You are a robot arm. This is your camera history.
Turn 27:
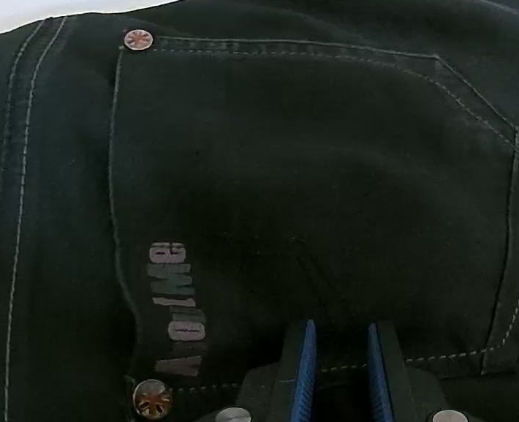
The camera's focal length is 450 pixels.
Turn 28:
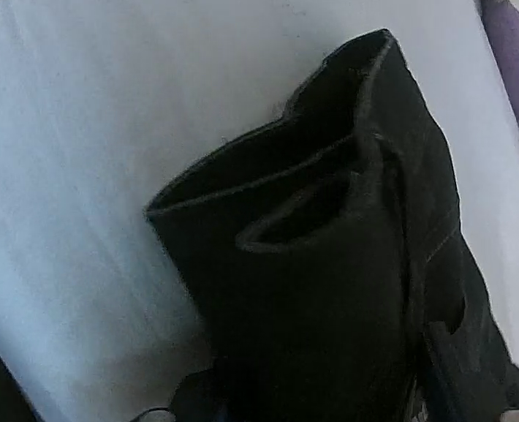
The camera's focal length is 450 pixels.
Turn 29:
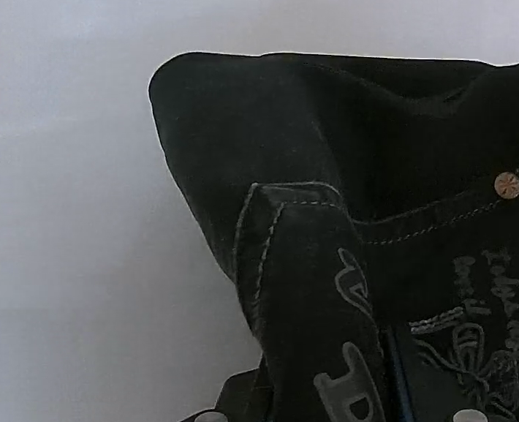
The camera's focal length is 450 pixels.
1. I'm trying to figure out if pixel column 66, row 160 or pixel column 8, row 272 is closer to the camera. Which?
pixel column 8, row 272
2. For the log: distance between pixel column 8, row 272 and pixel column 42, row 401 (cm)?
roughly 8.7 cm
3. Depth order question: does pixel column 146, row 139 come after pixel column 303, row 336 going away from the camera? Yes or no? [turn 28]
yes
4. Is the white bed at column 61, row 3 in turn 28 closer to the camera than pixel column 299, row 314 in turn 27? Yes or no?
yes
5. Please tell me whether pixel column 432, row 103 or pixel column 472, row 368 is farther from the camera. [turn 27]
pixel column 432, row 103
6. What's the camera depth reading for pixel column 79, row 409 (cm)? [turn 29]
roughly 20.2 cm
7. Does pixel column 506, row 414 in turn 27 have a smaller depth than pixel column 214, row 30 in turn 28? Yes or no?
yes
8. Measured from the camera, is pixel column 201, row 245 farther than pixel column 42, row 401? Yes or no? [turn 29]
yes
